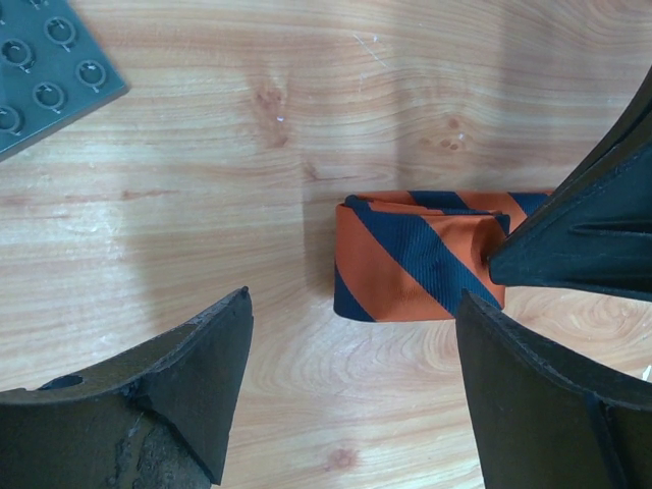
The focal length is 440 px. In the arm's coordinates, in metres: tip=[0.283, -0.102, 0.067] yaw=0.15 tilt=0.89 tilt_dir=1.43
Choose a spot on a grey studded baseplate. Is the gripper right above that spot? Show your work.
Grey studded baseplate: pixel (18, 73)
Spot straight below the gripper: (311, 278)
Gap right in the picture ~ -0.108 m
Gap up in the picture ~ 0.076 m
Picture right, in the arm's axes = (cos(yaw), sin(yaw)) = (cos(0.15), sin(0.15)) = (0.989, 0.149)
Picture up, in the arm's axes = (-sin(yaw), cos(yaw)) = (-0.149, 0.989)
Move = gap right * picture right + gap up * picture up = -0.108 * (0.989, 0.149) + 0.076 * (-0.149, 0.989) = (-0.118, 0.059) m
Target = tip + move = (0.283, -0.102) + (-0.118, 0.059) = (0.165, -0.043) m
Length of the move = sqrt((-0.118)**2 + 0.059**2) = 0.132 m
Lined up (within 0.02 m)? 0.132 >= 0.02, so no
